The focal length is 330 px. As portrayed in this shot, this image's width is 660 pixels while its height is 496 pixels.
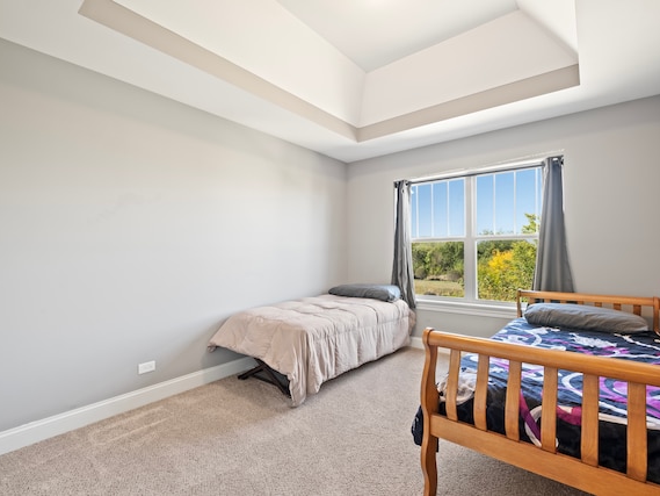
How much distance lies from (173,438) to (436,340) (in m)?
1.77

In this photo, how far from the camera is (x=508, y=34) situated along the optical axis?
2.49 meters

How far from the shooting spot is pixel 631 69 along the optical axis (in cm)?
216

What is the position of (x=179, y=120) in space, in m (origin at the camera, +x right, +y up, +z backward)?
(-1.25, 1.06, -2.78)

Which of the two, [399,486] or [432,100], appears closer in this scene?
[399,486]

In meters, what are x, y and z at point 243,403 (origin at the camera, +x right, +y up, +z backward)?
(-0.67, -1.19, -2.56)

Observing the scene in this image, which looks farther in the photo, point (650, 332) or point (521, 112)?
point (521, 112)

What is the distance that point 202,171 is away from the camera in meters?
2.95

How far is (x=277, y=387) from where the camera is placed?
279 cm

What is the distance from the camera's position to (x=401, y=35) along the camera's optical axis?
270 cm

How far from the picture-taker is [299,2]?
2373 millimetres

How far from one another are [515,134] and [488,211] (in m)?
0.81

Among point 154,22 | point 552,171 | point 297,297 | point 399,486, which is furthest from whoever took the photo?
point 297,297

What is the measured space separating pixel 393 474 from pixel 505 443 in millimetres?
673

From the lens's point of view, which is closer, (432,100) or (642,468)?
(642,468)

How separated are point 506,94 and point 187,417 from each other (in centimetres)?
351

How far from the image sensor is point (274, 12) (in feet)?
7.87

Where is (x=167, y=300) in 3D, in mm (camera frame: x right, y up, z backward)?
(-1314, -423, -2715)

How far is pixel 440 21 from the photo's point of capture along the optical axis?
2524 millimetres

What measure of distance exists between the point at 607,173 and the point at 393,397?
2.58 metres

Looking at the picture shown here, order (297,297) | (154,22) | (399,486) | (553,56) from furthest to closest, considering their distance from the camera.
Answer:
(297,297) → (553,56) → (154,22) → (399,486)

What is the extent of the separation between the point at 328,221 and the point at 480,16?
2547 millimetres

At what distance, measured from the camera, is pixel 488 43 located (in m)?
2.60
